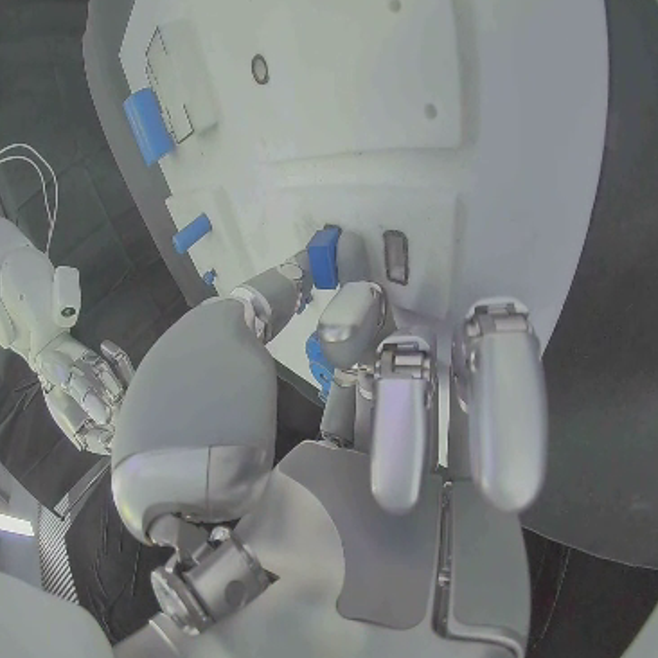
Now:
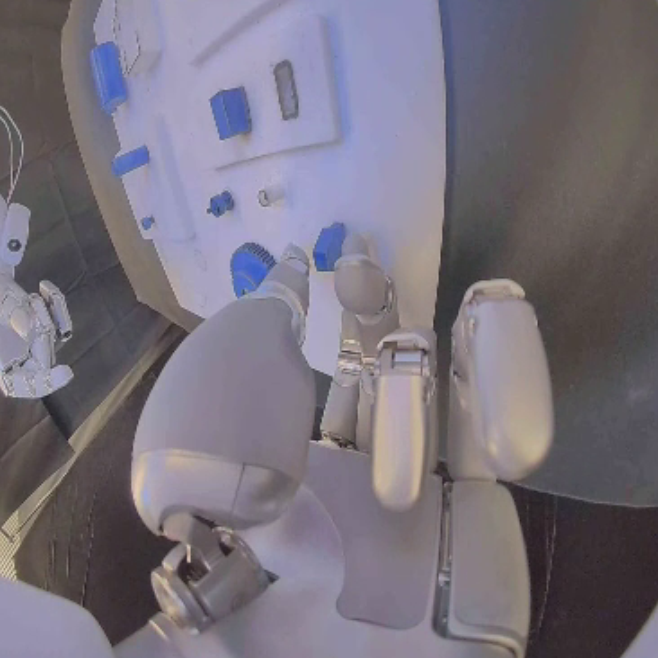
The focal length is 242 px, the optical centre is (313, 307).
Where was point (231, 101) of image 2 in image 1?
[328, 248]
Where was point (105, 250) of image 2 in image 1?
[148, 246]
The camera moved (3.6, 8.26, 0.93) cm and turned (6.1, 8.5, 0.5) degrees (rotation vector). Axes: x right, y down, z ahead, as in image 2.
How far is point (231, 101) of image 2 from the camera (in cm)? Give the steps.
In image 1: (328, 248)
Lens distortion: too large to triangulate
Depth by eye ≈ 11.5 cm
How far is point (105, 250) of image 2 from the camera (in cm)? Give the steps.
In image 1: (148, 246)
Lens distortion: too large to triangulate
Depth by eye ≈ 85.5 cm
